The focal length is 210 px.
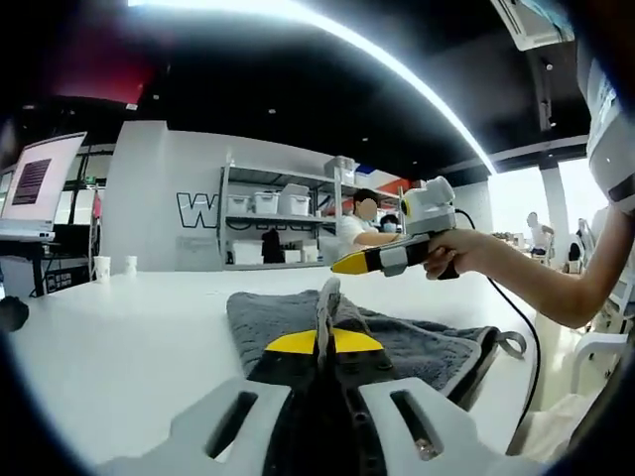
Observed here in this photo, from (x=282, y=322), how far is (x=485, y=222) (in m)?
5.750

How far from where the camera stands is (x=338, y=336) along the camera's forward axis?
96mm

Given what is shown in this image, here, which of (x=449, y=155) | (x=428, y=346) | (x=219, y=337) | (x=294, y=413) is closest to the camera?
(x=294, y=413)

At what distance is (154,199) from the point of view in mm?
1998

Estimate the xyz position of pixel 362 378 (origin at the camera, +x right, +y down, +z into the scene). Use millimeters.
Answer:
(15, 50, 62)

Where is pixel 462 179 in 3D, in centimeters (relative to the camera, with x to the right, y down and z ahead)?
(369.6, -151.2, 443.8)

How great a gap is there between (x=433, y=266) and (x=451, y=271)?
0.031 m

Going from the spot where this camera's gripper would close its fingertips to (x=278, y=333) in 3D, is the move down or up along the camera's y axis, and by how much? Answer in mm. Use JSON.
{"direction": "down", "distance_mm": 47}

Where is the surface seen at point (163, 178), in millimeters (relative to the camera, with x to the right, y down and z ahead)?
(-2098, -781, 2127)

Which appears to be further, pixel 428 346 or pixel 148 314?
pixel 148 314

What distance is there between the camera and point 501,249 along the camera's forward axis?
0.199 metres

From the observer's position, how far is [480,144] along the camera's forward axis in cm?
296.7

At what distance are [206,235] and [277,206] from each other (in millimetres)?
1019

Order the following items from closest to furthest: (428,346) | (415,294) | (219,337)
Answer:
(428,346)
(219,337)
(415,294)

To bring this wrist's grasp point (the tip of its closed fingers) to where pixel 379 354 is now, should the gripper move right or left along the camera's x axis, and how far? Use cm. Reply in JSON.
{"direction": "right", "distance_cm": 2.7}

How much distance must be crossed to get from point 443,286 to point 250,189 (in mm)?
2741

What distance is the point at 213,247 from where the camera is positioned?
188.7 centimetres

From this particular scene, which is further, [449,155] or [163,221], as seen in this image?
[449,155]

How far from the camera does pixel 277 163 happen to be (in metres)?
3.071

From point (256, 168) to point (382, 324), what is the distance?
95.63 inches

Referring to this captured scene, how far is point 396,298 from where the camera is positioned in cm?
41.7

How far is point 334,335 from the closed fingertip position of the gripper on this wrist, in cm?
3.0

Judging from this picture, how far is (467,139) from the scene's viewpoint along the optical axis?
2.568 meters

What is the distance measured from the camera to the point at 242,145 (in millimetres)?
2790

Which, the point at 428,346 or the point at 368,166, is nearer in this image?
the point at 428,346

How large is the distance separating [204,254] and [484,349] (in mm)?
2125

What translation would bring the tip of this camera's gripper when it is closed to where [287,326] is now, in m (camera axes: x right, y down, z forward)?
(-0.035, 0.048, 0.093)
